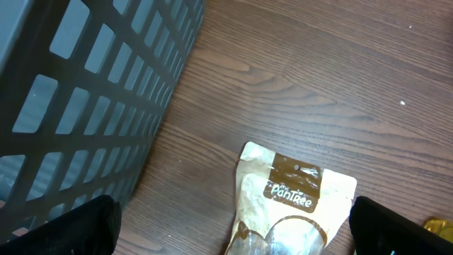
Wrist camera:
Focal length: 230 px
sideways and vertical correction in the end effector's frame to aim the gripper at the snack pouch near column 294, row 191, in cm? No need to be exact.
Go 9 centimetres right and 13 centimetres down.

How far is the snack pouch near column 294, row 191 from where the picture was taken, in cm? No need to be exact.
It's 30 centimetres away.

